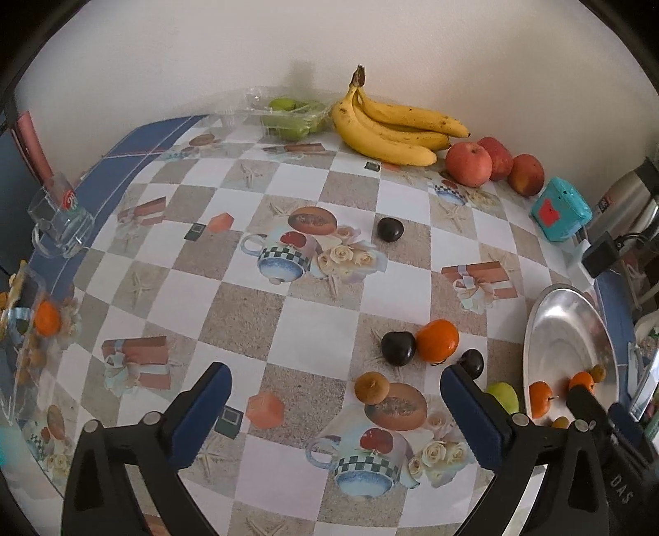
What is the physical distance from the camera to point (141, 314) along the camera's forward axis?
0.656ft

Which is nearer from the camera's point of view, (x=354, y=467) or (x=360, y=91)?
(x=354, y=467)

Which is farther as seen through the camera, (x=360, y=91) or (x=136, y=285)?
(x=360, y=91)

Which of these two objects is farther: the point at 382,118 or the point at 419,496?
the point at 382,118

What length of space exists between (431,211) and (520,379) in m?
0.219

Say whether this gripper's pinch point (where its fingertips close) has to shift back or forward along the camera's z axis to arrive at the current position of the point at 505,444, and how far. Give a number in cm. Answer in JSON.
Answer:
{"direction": "back", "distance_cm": 7.7}

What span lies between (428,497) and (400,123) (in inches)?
18.24

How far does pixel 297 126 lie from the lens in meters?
0.312

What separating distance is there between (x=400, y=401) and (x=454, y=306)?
0.106m

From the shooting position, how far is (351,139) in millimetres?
314

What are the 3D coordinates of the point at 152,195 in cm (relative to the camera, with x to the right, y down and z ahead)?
(-25.6, -13.5, 27.3)

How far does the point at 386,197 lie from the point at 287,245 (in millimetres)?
135

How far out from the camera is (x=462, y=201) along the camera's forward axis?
0.300 meters

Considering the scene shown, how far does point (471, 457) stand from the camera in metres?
0.161

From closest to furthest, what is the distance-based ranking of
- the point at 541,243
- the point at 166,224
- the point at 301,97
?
the point at 166,224 → the point at 541,243 → the point at 301,97

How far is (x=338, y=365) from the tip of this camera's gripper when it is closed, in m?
0.071

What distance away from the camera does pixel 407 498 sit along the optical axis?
14.5cm

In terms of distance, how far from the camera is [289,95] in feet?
1.188

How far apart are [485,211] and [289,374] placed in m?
0.324

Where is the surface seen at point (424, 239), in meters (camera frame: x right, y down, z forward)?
(0.100, -0.056, 0.263)

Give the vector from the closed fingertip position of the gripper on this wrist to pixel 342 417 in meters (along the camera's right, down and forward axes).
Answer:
(0.007, 0.063, 0.047)

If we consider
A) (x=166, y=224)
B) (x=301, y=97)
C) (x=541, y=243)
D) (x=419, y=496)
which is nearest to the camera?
(x=419, y=496)

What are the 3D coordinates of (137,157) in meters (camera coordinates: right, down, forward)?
(-0.384, -0.260, 0.333)

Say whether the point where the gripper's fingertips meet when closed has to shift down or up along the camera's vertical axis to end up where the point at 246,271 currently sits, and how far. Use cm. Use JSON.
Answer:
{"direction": "up", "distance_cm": 5.3}

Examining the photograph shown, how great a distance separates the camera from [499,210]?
305 mm

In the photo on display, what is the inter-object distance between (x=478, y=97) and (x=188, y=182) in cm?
49.2

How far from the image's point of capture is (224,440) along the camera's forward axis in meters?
0.159
